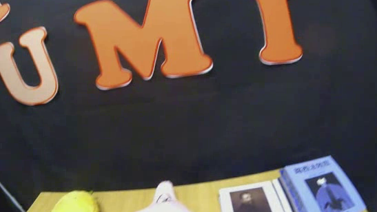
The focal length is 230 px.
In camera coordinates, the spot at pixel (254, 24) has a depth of 64.4 cm.
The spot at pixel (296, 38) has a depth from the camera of 66.2 cm.
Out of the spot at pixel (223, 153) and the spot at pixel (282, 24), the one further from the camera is the spot at pixel (223, 153).
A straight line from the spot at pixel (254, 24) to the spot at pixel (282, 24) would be 10.6 cm long.
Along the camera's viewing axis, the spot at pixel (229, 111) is 72.3 cm out.
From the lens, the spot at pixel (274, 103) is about 71.6 cm away.
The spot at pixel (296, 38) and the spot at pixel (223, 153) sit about 51.5 cm from each other.
